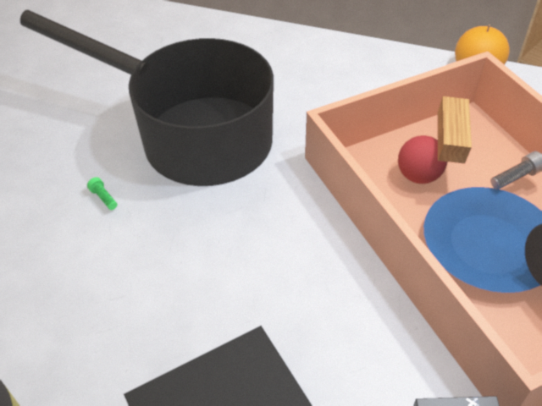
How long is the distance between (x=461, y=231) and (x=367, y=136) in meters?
0.177

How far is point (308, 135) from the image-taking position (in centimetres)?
74.8

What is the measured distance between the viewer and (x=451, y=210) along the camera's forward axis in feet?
2.318

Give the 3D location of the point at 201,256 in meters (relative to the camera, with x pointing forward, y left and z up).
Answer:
(0.686, 0.076, -0.058)

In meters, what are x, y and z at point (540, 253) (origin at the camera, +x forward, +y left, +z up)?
(0.609, -0.260, -0.049)

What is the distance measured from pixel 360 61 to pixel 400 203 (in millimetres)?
279

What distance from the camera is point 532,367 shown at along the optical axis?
0.591 meters

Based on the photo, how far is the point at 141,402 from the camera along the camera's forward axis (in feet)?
1.740

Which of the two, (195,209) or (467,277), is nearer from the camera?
(467,277)

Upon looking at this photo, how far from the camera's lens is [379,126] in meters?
0.793

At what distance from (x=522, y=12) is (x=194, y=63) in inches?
88.57

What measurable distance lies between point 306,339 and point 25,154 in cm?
43.4

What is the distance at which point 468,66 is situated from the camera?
790 mm

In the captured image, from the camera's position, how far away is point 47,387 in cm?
58.8

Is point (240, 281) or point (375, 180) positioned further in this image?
point (375, 180)

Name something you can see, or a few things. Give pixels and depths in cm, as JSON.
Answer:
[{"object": "ball", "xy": [421, 160], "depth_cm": 70.8}]

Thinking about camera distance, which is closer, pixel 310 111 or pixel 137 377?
pixel 137 377

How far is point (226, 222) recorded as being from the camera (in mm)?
718
